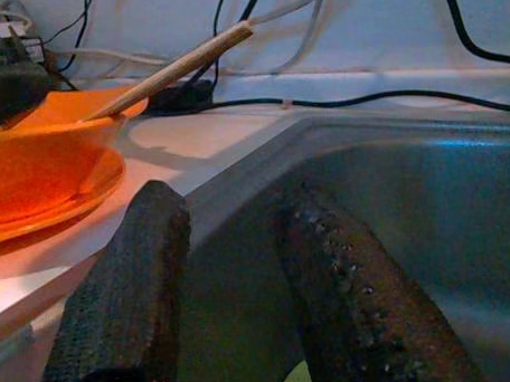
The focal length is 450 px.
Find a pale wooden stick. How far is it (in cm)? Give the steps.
Position in the image: (202, 55)
Opposite edges: (100, 117), (251, 26)
Size in pixels = sqrt((251 - 100)^2 + (117 - 26)^2) = 176 px
Actual size ≈ 9.5 cm
Distance = focal length * actual size / size in pixels = 450 * 9.5 / 176 = 24.3 cm
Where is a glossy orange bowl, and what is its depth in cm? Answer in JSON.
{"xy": [9, 174], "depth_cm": 23.4}
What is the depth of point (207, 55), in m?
0.225
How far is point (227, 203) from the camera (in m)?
0.288
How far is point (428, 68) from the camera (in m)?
0.440
